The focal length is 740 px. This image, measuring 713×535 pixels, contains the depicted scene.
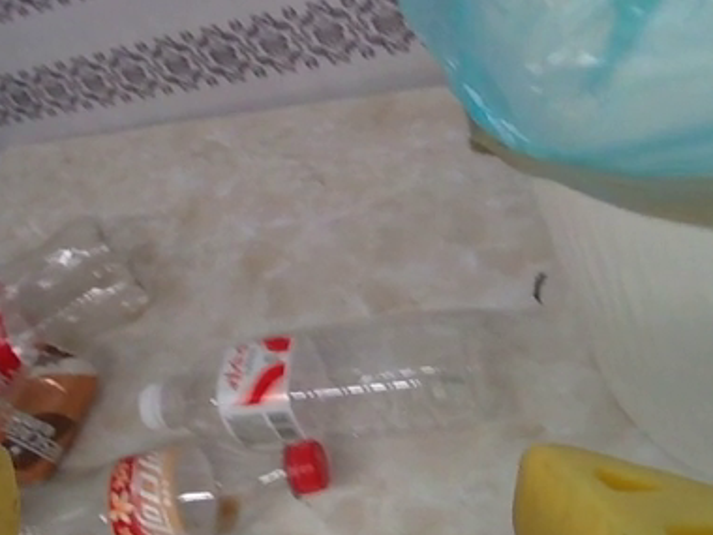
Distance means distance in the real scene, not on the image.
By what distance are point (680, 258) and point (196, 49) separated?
59.4 centimetres

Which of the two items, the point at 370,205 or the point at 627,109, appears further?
the point at 370,205

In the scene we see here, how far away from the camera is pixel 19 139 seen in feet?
2.987

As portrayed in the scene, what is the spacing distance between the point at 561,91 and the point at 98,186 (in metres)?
0.660

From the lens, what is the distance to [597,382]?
1.493 ft

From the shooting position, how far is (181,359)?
1.891ft

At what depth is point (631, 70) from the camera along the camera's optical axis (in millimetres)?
202

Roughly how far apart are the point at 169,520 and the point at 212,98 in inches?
19.24

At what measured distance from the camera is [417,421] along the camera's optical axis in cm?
47.5

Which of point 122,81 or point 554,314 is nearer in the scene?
point 554,314

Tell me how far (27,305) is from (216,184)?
21.1 cm

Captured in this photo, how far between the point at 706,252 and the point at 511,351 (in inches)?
9.67

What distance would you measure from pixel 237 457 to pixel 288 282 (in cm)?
15.8

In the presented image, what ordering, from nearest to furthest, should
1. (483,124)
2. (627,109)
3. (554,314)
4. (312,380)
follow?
(627,109) → (483,124) → (312,380) → (554,314)

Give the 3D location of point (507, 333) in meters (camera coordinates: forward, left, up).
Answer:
(0.496, -0.095, -0.041)

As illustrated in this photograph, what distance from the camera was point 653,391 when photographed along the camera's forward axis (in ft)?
1.190

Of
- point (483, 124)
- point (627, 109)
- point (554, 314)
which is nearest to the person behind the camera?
point (627, 109)

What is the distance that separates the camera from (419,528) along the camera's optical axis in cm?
43.2

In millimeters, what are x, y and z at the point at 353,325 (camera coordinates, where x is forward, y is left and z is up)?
(538, 3, -41)

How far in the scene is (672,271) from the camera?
26.8cm

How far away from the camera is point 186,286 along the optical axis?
0.629 metres

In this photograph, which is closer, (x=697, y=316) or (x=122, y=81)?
(x=697, y=316)

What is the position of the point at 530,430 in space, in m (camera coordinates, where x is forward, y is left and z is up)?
(0.449, -0.098, -0.093)
